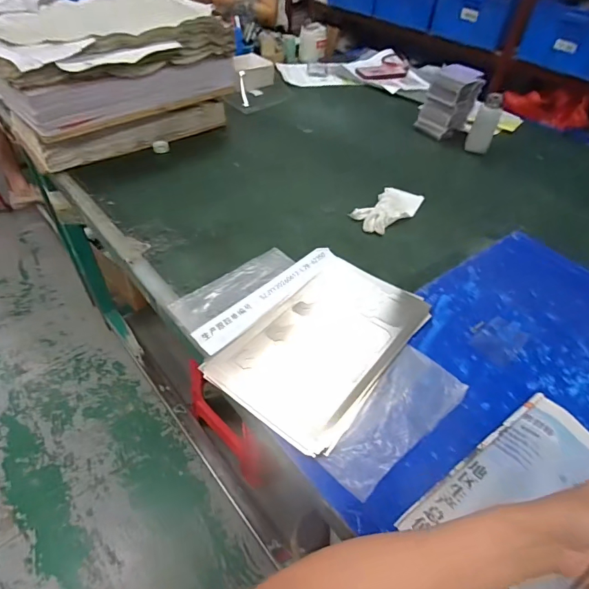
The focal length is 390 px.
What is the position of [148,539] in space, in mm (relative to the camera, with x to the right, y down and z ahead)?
(-405, 679, 1019)

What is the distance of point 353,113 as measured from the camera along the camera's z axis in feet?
3.563

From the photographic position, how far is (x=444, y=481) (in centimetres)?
43.2

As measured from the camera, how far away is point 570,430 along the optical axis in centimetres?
48.4

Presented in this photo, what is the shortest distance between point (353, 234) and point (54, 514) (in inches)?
44.31

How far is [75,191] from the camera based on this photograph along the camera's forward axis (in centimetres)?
78.3

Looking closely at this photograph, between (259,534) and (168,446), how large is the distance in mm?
412

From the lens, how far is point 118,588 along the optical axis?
3.081ft

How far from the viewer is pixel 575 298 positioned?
2.121ft

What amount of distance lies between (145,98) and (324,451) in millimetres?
800

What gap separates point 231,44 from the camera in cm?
91.1

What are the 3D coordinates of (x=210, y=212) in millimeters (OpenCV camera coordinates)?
(-163, -156, 765)

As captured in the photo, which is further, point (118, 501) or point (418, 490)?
point (118, 501)

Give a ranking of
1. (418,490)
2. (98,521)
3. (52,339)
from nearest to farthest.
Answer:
(418,490) → (98,521) → (52,339)

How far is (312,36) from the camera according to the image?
1.441m

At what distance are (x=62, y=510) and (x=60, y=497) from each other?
0.125 feet

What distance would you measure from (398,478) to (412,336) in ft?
0.703

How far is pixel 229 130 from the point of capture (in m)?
1.033

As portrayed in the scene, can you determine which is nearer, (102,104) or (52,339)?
(102,104)

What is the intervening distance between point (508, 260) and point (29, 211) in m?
2.089

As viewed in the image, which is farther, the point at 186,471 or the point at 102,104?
the point at 186,471

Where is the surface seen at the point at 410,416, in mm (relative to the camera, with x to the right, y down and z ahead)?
(145, 155, 486)

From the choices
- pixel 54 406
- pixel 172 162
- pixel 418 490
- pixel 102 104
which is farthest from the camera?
pixel 54 406
